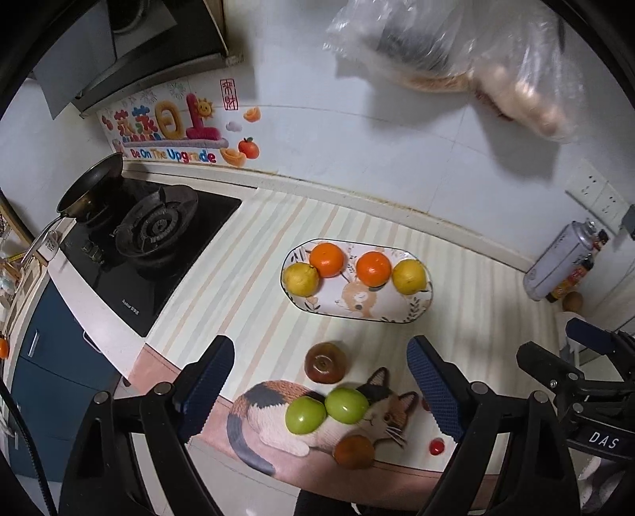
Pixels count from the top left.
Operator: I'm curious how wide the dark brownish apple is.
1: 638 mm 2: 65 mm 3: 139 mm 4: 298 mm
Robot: 2
